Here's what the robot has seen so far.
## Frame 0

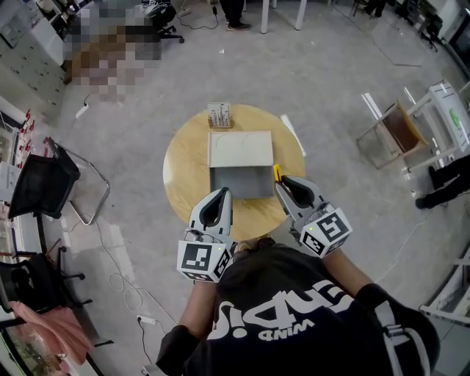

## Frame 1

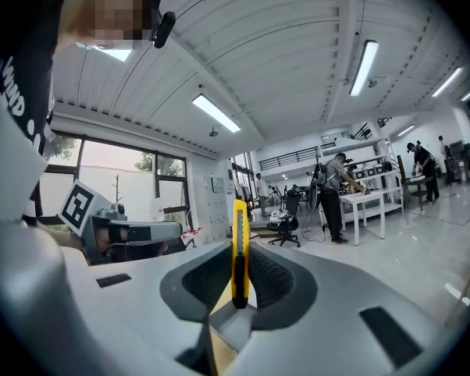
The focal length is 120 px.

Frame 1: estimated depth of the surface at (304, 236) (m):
2.4
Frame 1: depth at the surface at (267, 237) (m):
2.8
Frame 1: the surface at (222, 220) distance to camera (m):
3.5
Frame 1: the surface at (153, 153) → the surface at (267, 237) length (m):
3.7
